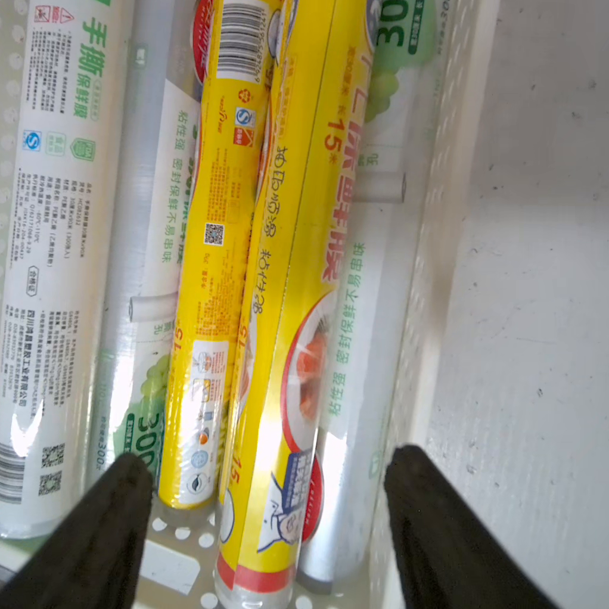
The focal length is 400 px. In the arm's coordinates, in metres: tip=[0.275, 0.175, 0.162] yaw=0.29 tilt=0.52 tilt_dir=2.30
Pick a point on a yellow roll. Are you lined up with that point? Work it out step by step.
Yellow roll: pixel (298, 245)
Where the gripper would land: (314, 376)
Error right in the image ~ -0.006 m
Error up in the image ~ 0.054 m
Image right, in the arm's axes = (cos(yaw), sin(yaw)) = (cos(0.29), sin(0.29)) = (0.958, 0.286)
Image up, in the arm's axes = (-sin(yaw), cos(yaw)) = (-0.286, 0.958)
Move = error right * image right + error up * image up = -0.006 * (0.958, 0.286) + 0.054 * (-0.286, 0.958) = (-0.021, 0.050) m
Goal = tip + move = (0.275, 0.175) + (-0.021, 0.050) = (0.254, 0.225) m
Length of the move = sqrt((-0.021)**2 + 0.050**2) = 0.054 m
Lined up (within 0.02 m)? 0.054 >= 0.02, so no
